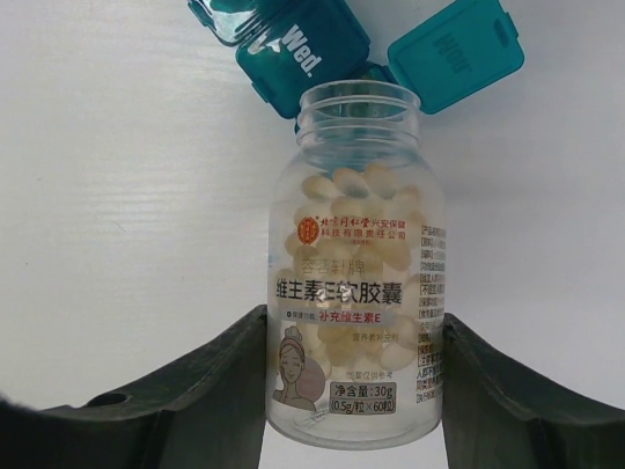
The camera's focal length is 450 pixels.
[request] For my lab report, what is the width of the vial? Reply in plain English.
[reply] 4.7 cm wide.
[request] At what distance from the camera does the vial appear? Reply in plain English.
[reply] Depth: 10.8 cm.
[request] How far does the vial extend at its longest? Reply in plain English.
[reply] Maybe 9.2 cm.
